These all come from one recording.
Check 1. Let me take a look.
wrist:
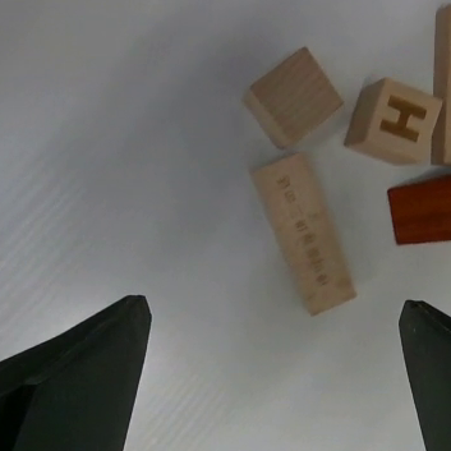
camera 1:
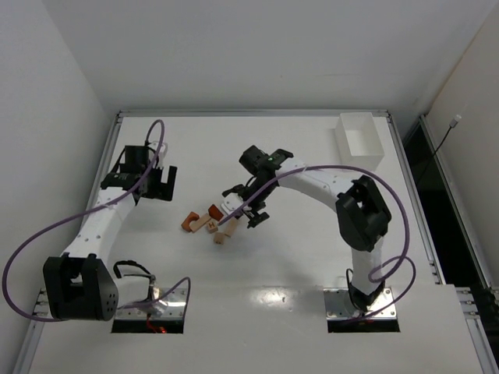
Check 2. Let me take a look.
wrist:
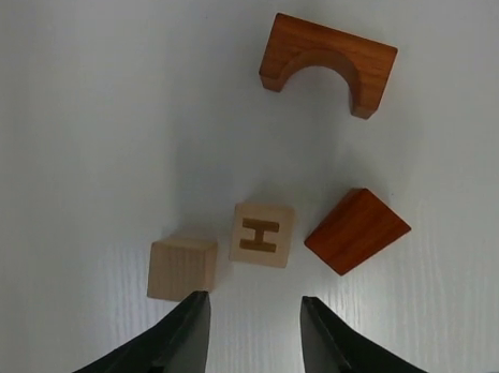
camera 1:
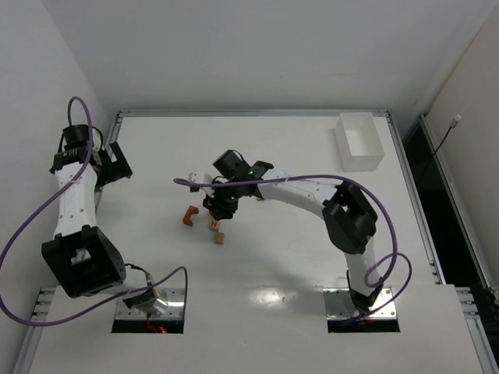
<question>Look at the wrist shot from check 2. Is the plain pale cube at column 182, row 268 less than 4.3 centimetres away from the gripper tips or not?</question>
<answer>no</answer>
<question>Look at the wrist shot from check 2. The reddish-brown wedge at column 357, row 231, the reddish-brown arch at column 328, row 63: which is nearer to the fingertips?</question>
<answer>the reddish-brown wedge</answer>
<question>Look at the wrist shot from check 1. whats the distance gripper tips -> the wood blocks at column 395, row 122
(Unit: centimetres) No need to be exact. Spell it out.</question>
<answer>twelve centimetres</answer>
